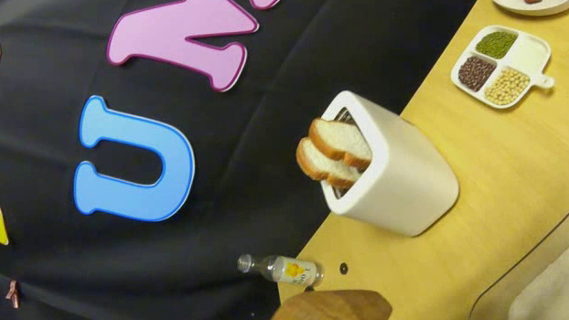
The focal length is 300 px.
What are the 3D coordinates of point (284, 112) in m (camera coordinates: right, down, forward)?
(0.001, -0.114, 0.608)

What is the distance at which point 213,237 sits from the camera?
72.1 cm

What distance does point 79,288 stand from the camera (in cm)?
73.8

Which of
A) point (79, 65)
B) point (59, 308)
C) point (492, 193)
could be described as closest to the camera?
point (492, 193)

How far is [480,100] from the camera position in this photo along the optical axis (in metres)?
0.38

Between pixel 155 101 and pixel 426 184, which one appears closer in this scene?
pixel 426 184

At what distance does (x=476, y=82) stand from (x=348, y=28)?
0.28m

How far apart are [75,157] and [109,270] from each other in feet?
1.41

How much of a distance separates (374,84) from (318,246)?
1.497ft

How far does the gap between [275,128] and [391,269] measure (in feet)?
1.28

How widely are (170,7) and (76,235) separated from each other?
2.295ft

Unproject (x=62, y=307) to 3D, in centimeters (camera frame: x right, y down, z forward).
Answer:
(-87.4, 59.0, 75.1)

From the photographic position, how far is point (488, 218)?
31.7cm

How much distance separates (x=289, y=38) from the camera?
53.7cm

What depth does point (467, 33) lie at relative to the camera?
0.44 meters

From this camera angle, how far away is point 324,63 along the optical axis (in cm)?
57.0

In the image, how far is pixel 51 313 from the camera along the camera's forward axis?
74.1cm

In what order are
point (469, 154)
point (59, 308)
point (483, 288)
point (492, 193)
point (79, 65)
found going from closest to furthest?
1. point (483, 288)
2. point (492, 193)
3. point (469, 154)
4. point (79, 65)
5. point (59, 308)

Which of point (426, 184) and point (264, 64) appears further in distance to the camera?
point (264, 64)

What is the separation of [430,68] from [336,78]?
0.24 metres

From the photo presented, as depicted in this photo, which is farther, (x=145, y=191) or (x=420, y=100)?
(x=145, y=191)

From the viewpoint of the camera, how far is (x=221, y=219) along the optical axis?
2.301 feet

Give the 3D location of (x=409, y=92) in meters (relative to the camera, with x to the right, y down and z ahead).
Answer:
(0.283, -0.186, 0.624)
